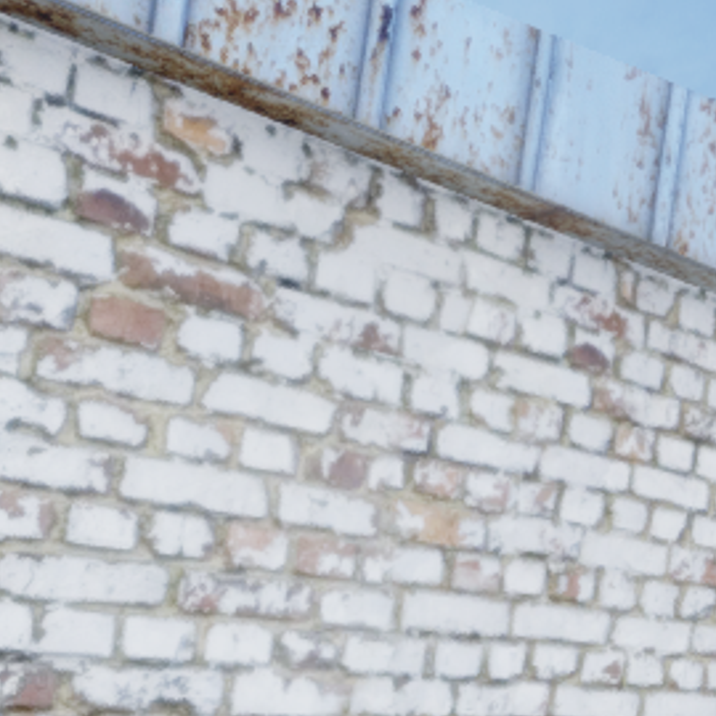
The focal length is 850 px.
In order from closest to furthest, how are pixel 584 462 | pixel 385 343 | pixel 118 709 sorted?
pixel 118 709 < pixel 385 343 < pixel 584 462

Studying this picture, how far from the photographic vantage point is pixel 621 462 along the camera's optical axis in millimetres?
5779

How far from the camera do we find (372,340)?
478cm

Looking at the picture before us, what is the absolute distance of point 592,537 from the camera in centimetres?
558

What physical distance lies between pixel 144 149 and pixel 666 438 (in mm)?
3919

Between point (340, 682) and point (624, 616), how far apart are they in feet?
7.35

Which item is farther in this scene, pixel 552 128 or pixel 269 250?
pixel 552 128

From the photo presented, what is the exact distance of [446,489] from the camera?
195 inches

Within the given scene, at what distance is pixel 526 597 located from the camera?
206 inches

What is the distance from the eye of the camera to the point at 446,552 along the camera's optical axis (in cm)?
492

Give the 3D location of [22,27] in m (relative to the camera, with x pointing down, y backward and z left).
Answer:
(-1.41, -3.91, 1.49)

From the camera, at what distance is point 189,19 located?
4036 millimetres

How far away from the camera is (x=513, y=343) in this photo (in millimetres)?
5338

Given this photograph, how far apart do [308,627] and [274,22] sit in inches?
116

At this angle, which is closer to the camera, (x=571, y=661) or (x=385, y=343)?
(x=385, y=343)

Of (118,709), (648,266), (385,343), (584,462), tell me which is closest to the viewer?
(118,709)

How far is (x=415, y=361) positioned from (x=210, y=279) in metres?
1.29

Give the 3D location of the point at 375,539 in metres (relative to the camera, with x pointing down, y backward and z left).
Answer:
(1.02, -4.66, -0.09)

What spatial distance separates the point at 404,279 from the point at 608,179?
4.61 ft

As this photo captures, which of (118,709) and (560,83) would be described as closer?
(118,709)

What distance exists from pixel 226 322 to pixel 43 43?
1.45m

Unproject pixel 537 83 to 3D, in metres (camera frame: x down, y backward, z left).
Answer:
(-1.43, -5.18, -0.93)

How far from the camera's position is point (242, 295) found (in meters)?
4.36
